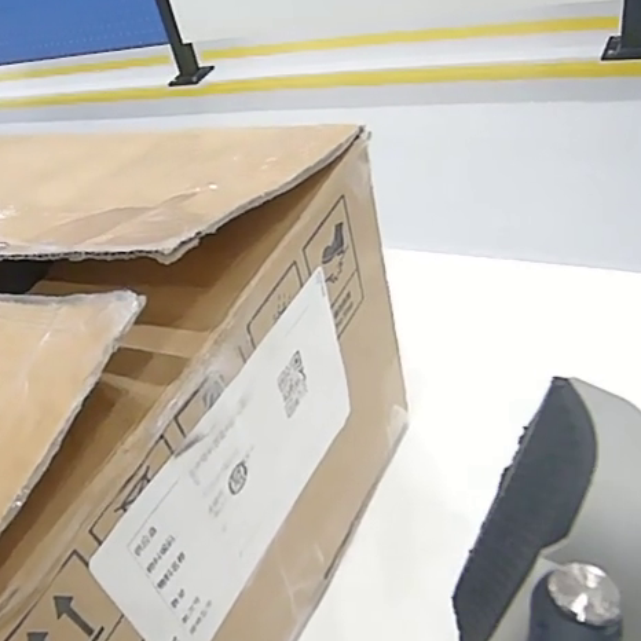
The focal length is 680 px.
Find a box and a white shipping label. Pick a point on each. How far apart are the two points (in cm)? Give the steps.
Box: at (198, 329), depth: about 19.1 cm
White shipping label: at (191, 541), depth: about 19.9 cm
Gap across the image: about 6.2 cm
Depth gap = 19.9 - 19.1 = 0.8 cm
Distance = sqrt(gap across the image^2 + depth gap^2) = sqrt(6.2^2 + 0.8^2) = 6.3 cm
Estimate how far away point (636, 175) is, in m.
1.37
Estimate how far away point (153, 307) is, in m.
0.20
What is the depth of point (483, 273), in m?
0.40
